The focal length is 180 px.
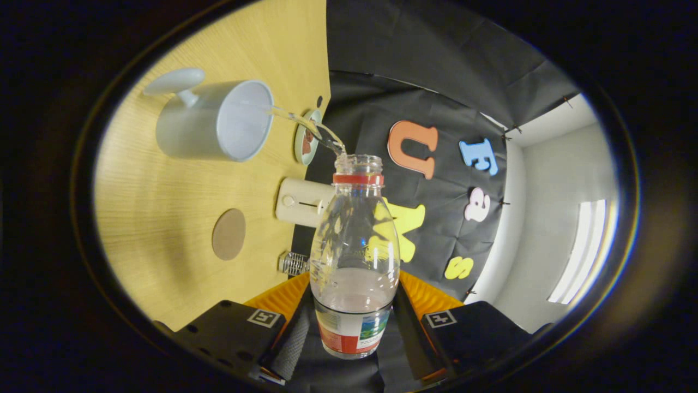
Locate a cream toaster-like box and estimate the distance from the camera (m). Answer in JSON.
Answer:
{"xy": [303, 202], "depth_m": 0.461}

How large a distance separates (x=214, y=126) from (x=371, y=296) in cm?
17.6

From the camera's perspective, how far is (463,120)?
920mm

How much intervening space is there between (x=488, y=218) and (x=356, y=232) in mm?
1377

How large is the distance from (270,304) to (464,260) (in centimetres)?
133.3

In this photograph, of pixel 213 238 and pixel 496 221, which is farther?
pixel 496 221

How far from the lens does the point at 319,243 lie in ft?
0.343

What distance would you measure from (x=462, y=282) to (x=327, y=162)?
4.436ft

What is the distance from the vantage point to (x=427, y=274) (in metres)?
0.975

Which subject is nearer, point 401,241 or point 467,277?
point 401,241

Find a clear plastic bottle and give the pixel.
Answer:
[354,245]

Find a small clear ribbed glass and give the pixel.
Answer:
[293,263]

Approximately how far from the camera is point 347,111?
0.809m

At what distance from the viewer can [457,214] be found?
3.228 ft

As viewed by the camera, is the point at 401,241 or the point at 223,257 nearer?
the point at 223,257

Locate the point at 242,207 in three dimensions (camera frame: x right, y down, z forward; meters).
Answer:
(-0.212, 0.009, 0.294)

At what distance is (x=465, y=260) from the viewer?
3.411 feet

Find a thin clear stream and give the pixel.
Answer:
(310,125)

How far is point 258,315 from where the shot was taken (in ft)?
0.202

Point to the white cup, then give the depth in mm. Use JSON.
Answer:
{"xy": [218, 122], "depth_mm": 91}

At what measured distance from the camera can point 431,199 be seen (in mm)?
934

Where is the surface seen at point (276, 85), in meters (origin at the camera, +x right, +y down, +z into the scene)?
(-0.156, -0.267, 0.255)

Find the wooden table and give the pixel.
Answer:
[147,218]
